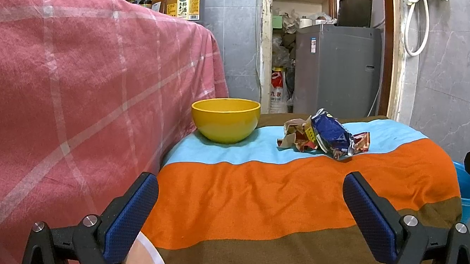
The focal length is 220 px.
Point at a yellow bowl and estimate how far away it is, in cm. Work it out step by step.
Pixel: (225, 121)
Edge pixels: (193, 121), (258, 121)
Size in pixels = 258 - 193 = 65 px
True size ~ 11.9 cm
Distance = focal length * true size / size in pixels = 220 * 11.9 / 65 = 40.3 cm
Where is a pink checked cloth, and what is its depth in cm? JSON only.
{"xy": [84, 84], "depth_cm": 14.4}
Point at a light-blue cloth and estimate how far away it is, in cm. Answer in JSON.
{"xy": [388, 134], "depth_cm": 38.8}
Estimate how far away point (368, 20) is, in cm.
121.6
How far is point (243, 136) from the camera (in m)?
0.403
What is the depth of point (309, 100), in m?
1.443
